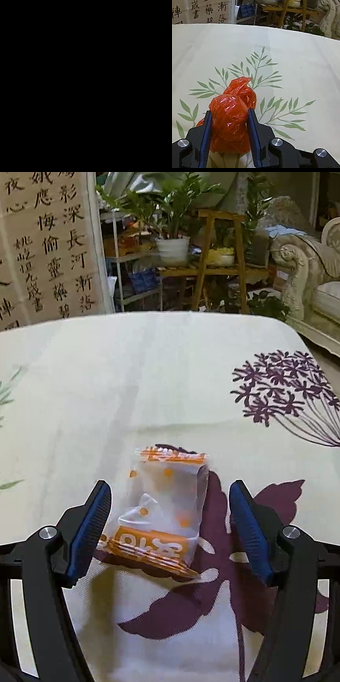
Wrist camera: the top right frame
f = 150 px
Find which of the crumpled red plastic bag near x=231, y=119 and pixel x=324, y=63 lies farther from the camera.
Pixel x=324, y=63.
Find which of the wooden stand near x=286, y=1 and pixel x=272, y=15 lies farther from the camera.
Pixel x=272, y=15.
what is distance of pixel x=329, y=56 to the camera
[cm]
31.3 centimetres.
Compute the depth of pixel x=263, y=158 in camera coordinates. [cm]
7.3 centimetres.
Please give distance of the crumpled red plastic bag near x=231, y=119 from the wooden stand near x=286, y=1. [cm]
116.6 centimetres.
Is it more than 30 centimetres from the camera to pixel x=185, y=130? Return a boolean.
False
